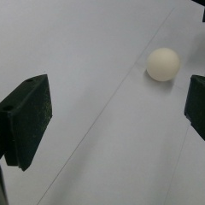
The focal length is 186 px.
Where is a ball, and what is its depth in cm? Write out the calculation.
Pixel: (164, 64)
Endpoints: (146, 65), (179, 65)
Size in pixels = 179 − 146 = 33 px
True size ≈ 3.8 cm
Depth = focal length × true size / size in pixels = 186 × 3.8 / 33 = 21.4 cm
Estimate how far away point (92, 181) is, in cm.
15.9
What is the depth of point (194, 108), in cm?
10.2
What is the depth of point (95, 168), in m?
0.165
